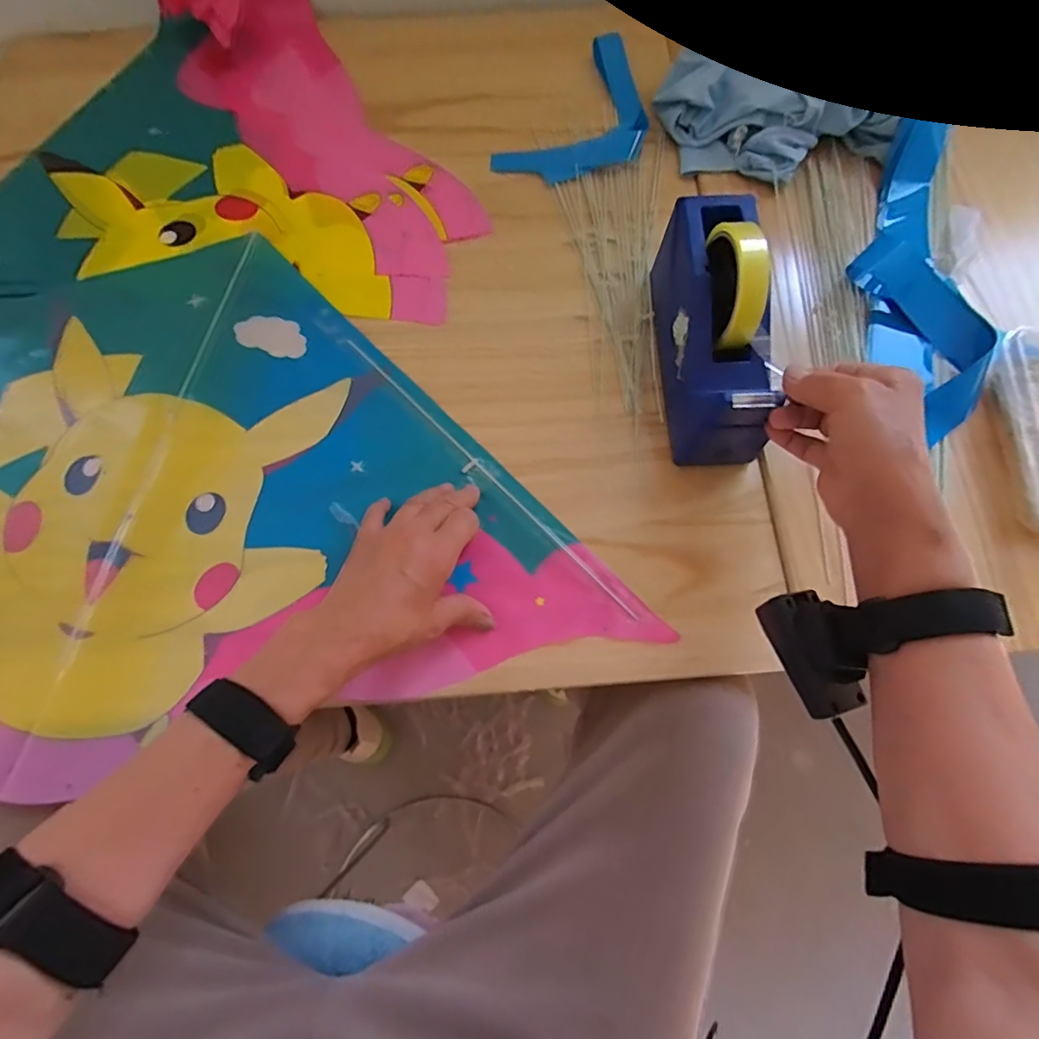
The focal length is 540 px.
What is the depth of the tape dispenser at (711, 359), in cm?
43.8
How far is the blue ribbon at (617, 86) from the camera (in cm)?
58.0
